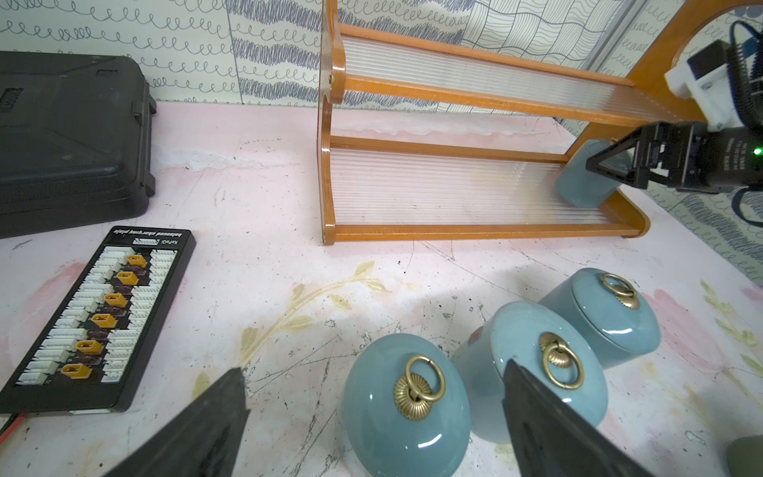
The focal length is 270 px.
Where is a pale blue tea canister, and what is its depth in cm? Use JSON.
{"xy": [403, 408], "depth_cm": 14.2}
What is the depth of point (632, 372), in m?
0.286
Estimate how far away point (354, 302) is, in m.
0.272
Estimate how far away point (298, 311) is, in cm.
25.5
